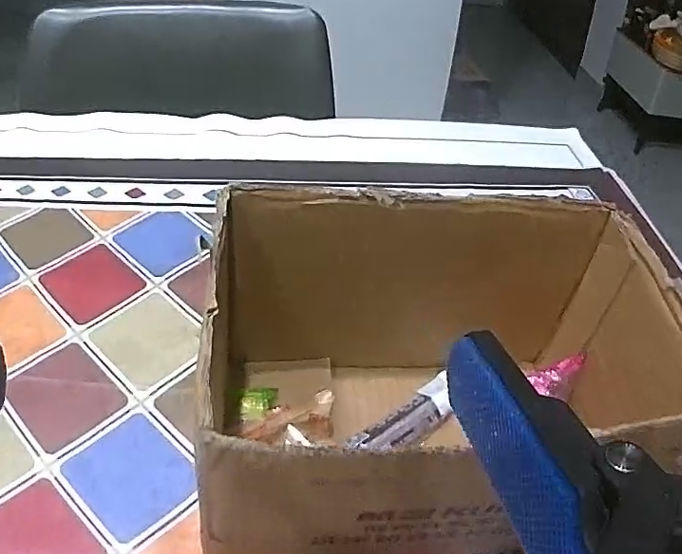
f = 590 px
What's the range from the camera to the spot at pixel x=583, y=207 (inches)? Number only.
12.3

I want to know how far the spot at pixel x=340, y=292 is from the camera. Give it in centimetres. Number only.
33.8

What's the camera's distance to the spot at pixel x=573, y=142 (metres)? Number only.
0.670

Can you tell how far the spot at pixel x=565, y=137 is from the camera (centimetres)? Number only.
67.6

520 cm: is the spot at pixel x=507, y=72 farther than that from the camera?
no

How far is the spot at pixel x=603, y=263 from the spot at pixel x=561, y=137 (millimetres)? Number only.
401

